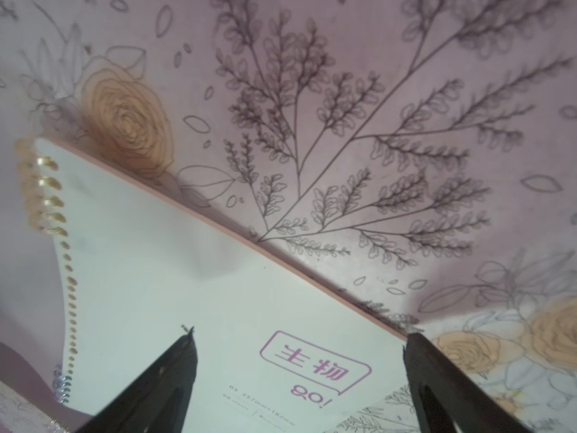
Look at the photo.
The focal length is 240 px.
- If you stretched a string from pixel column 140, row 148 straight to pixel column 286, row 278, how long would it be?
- ~7.0 centimeters
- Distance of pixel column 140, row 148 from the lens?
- ~8.7 centimeters
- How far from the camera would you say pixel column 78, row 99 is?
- ~8.2 centimeters
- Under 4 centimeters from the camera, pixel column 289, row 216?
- no
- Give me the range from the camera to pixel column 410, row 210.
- ~7.9 centimeters
